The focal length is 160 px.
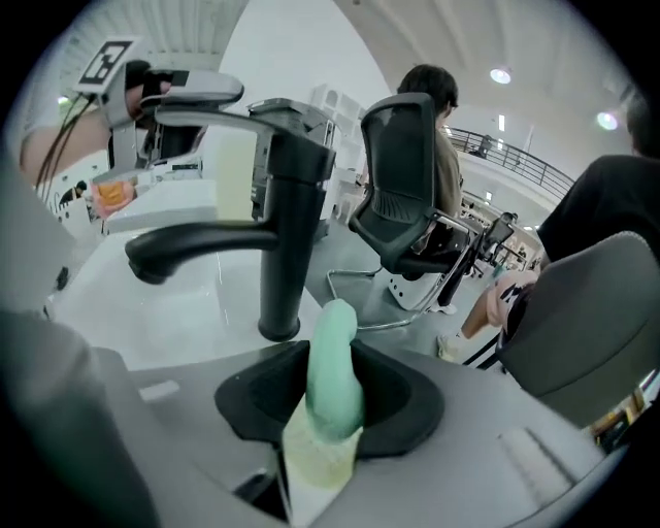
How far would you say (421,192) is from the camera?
447 mm

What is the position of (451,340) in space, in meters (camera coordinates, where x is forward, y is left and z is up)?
(0.717, -0.703, -0.440)

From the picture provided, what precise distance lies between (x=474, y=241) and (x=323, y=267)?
1011 mm

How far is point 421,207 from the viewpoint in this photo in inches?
18.54

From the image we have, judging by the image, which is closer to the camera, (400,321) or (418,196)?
(418,196)

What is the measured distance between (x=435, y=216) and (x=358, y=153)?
99.88 inches

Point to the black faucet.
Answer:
(281, 242)

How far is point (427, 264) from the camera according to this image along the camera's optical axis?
60.6 centimetres

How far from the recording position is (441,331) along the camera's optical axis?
35.24 inches

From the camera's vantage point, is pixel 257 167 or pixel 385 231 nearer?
pixel 385 231

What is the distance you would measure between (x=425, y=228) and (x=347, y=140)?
2.392 m

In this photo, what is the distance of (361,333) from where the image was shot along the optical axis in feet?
2.591

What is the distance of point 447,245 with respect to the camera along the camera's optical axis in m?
0.654

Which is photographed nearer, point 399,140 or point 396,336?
point 399,140

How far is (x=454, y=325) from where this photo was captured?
0.966 m

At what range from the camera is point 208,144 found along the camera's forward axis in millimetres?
783

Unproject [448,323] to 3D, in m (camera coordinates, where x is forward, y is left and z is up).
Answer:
(0.971, -0.891, -0.440)

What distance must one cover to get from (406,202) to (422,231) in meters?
0.124
